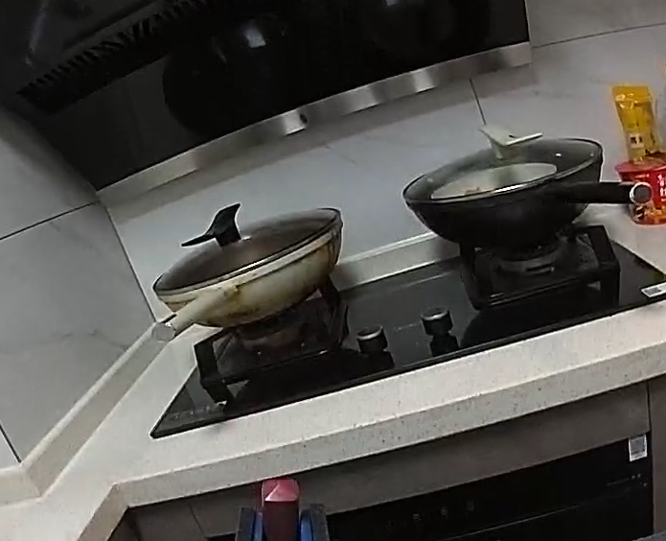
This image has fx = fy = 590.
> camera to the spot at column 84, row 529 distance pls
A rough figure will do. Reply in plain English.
602 millimetres or so.
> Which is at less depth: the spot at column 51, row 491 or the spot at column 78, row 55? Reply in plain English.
That would be the spot at column 51, row 491.
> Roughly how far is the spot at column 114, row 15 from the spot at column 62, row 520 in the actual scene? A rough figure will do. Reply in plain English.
Roughly 716 millimetres.
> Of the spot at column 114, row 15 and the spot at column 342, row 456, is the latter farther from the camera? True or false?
False
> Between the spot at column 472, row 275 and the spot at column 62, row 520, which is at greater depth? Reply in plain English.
The spot at column 472, row 275, it's more distant.
